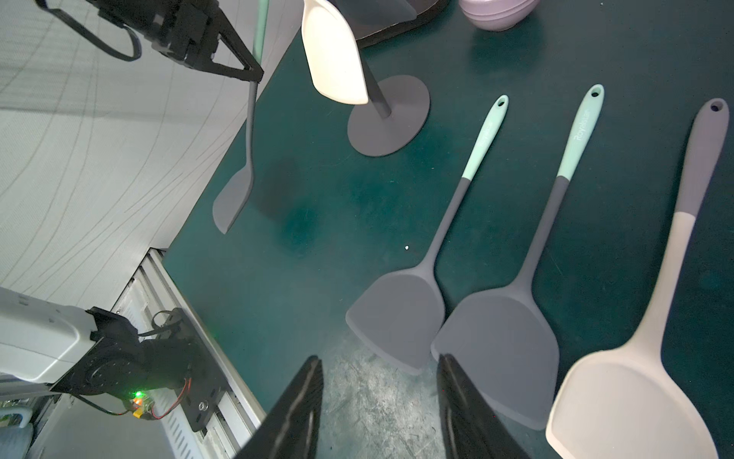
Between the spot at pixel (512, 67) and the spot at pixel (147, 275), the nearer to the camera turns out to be the spot at pixel (512, 67).
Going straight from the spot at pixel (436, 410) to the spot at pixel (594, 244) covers 21.0cm.
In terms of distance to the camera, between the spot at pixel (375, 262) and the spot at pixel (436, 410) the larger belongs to the spot at pixel (375, 262).
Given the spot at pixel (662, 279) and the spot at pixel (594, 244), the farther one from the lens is the spot at pixel (594, 244).
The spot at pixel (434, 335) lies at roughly 24.0cm from the camera.
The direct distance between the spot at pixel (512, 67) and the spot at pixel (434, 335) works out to 33.4cm.
